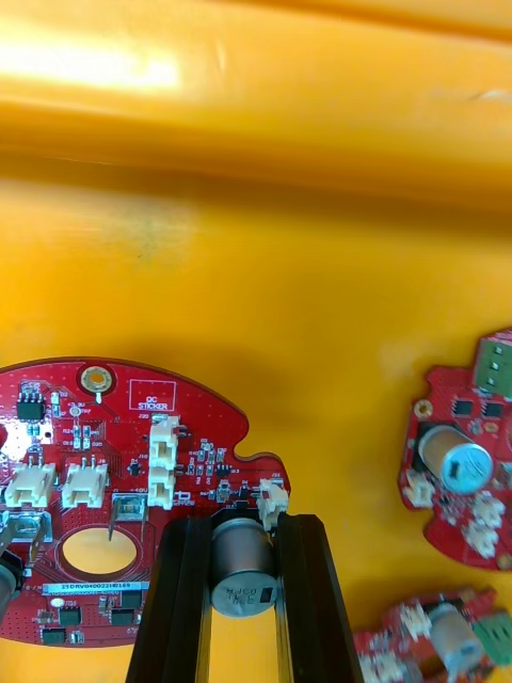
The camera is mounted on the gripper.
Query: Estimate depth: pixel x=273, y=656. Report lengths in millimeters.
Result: 185 millimeters.
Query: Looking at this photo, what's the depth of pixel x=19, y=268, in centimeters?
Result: 12.3 centimeters.
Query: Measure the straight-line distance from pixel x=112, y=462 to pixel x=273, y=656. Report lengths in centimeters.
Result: 14.8 centimeters.
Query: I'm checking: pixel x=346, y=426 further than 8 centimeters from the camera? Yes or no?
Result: Yes.
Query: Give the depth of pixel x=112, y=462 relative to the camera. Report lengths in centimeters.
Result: 10.1 centimeters.
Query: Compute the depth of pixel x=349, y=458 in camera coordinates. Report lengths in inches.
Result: 5.9 inches.
